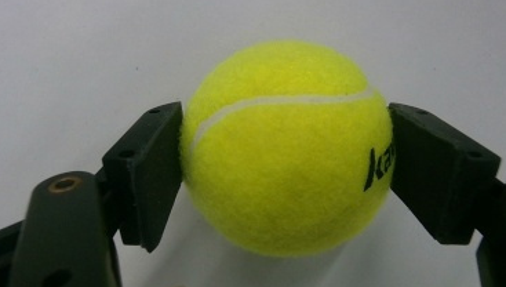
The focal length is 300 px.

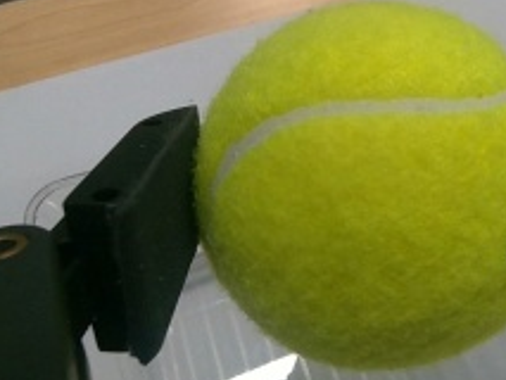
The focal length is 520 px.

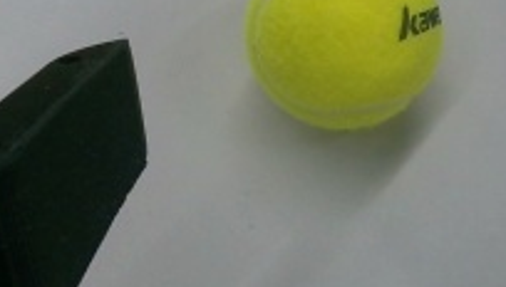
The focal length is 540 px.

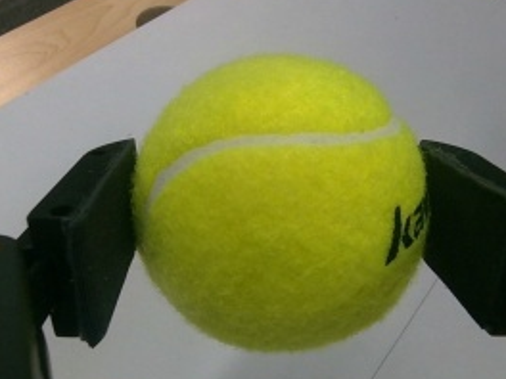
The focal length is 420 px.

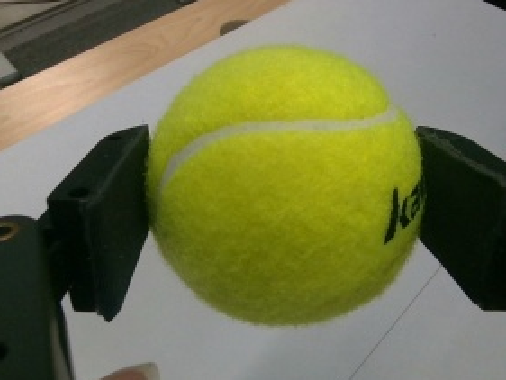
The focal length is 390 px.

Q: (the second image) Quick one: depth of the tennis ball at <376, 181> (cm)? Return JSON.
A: {"answer_cm": 6.1}
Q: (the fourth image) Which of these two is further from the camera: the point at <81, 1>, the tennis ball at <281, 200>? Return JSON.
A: {"answer": "point at <81, 1>"}
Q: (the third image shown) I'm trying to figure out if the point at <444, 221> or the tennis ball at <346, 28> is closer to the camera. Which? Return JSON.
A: {"answer": "tennis ball at <346, 28>"}
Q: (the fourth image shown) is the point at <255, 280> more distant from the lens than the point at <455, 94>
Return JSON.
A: {"answer": false}
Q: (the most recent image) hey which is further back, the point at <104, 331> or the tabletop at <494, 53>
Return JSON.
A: {"answer": "tabletop at <494, 53>"}
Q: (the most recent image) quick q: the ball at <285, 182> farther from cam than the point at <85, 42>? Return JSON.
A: {"answer": false}
